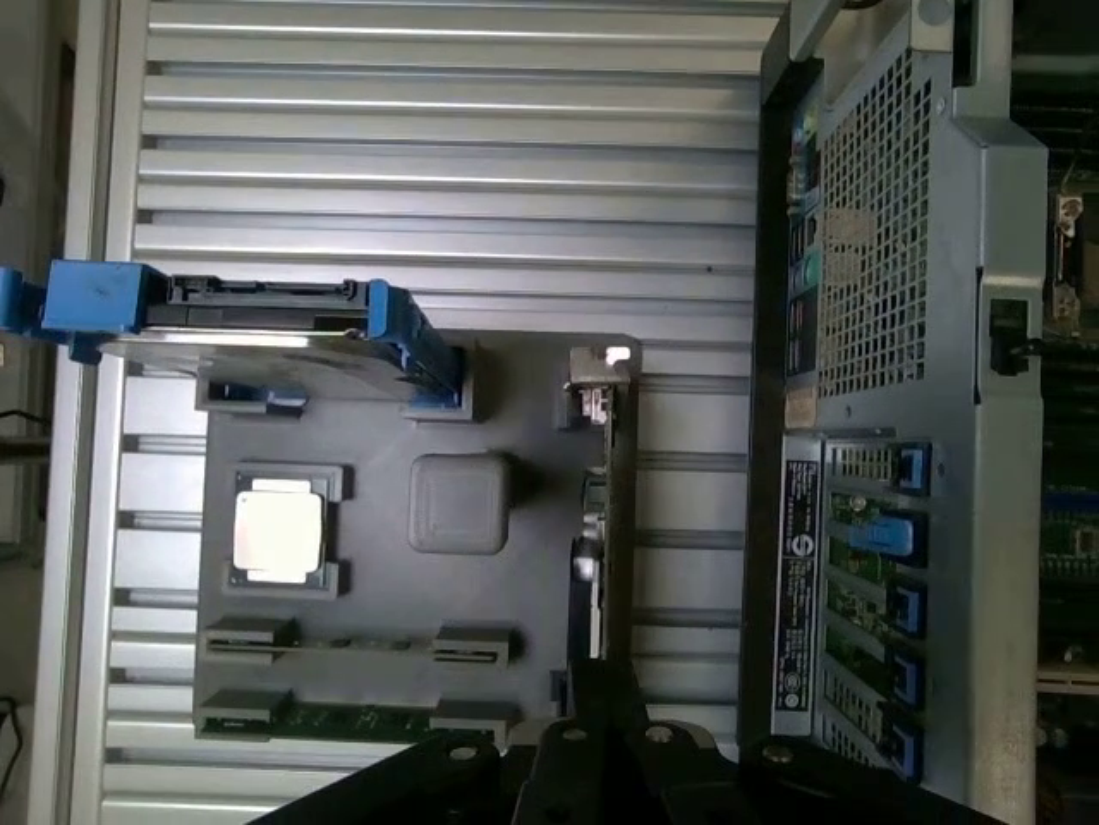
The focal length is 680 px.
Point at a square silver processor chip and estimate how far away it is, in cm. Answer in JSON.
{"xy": [277, 523], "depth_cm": 32.6}
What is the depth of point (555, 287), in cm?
35.2
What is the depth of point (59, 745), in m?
0.346
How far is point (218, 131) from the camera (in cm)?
36.0
